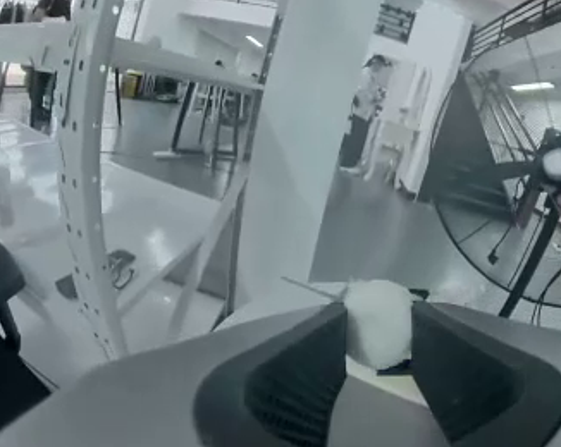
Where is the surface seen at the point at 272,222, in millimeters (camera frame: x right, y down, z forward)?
(-22, -2, 745)

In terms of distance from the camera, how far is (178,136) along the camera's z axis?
7.759ft

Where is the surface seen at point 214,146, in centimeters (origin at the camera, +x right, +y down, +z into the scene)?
(-60.4, -65.2, 231.9)

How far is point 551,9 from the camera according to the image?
1.421 metres

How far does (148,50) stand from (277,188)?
1.477 feet

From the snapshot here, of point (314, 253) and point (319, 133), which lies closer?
point (319, 133)

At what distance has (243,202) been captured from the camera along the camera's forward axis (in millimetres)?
768

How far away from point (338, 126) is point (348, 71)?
13.8 centimetres

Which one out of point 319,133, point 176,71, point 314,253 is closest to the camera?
point 176,71

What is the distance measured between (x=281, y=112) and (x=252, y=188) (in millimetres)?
215

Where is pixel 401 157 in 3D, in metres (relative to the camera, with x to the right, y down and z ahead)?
(1.376, -0.753, 2.702)

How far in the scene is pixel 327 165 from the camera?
0.642 meters

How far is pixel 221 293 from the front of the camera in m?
1.111

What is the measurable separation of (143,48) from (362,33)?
1.545ft

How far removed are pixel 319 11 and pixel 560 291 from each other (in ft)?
3.092

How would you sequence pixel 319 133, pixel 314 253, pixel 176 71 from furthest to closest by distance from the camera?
pixel 314 253 → pixel 319 133 → pixel 176 71

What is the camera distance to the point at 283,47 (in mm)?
548

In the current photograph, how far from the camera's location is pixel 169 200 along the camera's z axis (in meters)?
0.863

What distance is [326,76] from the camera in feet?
1.810

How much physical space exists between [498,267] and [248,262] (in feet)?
2.467

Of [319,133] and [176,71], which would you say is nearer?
[176,71]

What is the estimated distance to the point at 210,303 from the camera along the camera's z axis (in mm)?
1107
